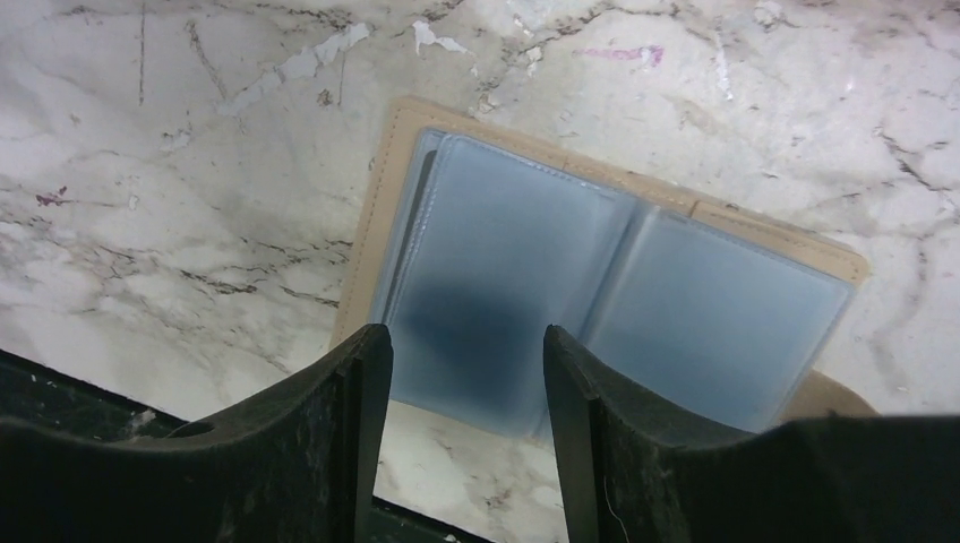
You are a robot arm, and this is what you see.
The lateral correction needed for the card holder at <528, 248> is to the right.
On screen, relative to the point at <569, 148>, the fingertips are lower.
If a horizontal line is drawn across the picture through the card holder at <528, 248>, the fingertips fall below it.
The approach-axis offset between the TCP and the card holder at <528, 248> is 0.033m.
